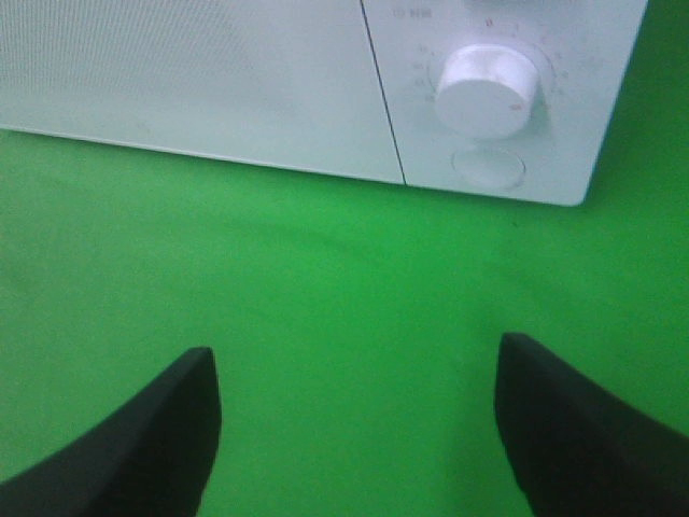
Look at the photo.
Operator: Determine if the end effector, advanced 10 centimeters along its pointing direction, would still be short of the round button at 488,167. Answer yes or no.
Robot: yes
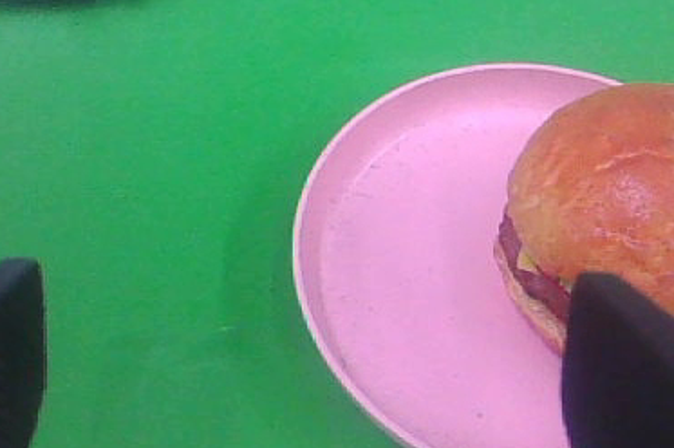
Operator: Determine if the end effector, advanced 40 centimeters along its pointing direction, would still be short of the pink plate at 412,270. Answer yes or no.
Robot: no
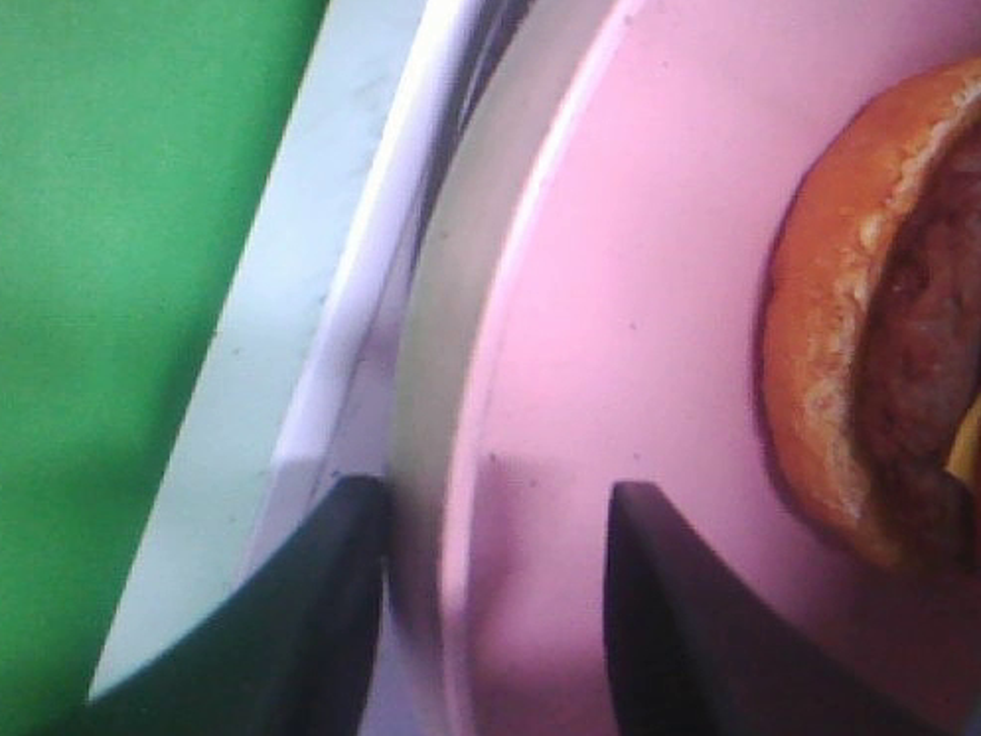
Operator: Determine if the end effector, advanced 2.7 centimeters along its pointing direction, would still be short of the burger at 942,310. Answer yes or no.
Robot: yes
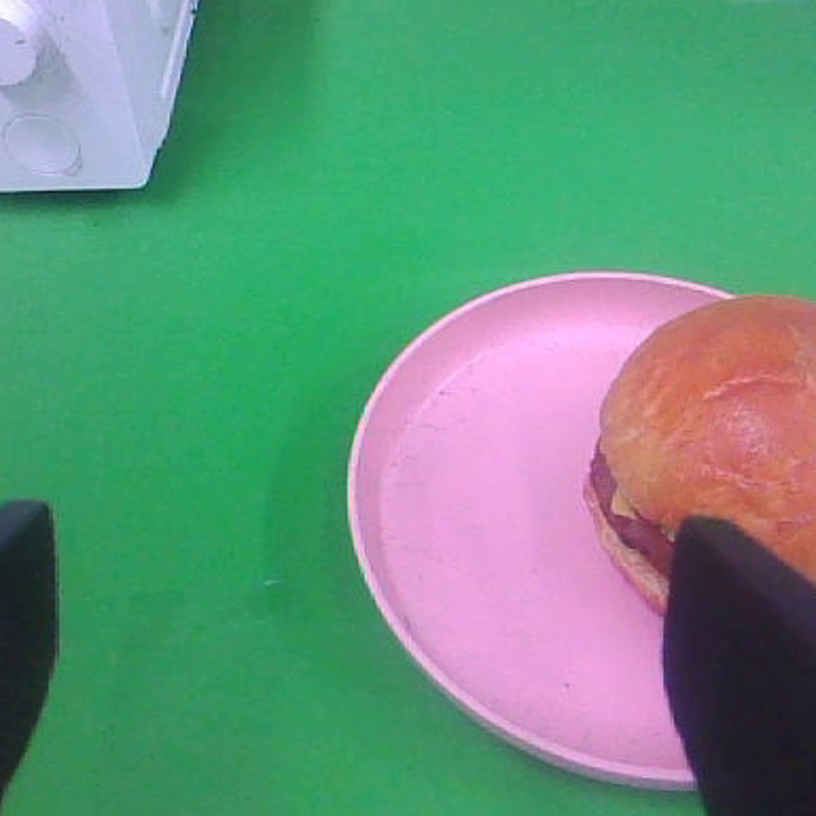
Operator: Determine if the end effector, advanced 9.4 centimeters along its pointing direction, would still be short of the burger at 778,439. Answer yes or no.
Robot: yes
